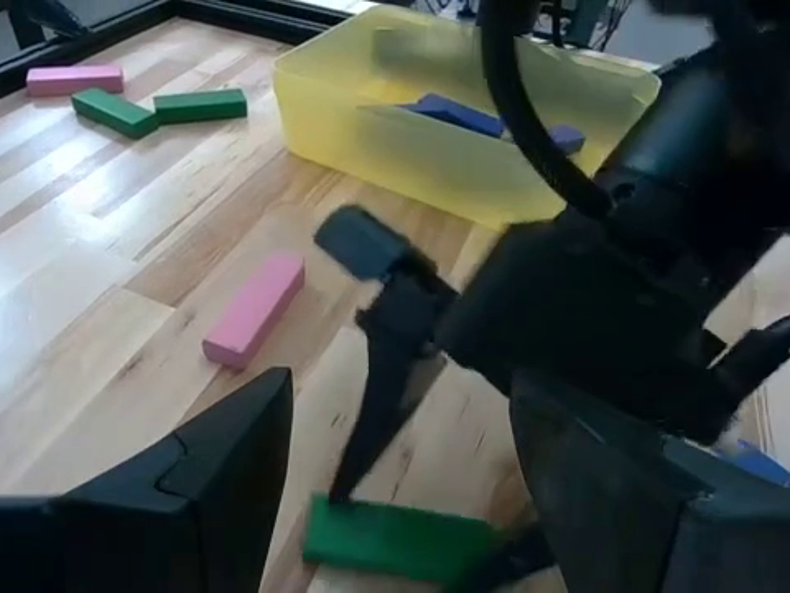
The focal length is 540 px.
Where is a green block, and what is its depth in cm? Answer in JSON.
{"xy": [101, 106], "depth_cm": 42.8}
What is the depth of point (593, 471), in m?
0.077
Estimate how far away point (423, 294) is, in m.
0.188
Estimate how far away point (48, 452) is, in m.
0.235
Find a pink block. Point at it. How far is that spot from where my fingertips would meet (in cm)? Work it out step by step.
Where the fingertips would meet: at (408, 394), depth ≈ 11.0 cm
Pink block: at (241, 331), depth ≈ 27.3 cm
Ahead = object depth - fingertip depth = 27.3 - 11.0 = 16.3 cm
Right of the fingertips ≈ -7.0 cm
Down from the fingertips ≈ -0.3 cm
Total distance = sqrt(ahead^2 + right^2 + down^2) = sqrt(16.3^2 + (-7.0)^2 + (-0.3)^2) = 17.7 cm
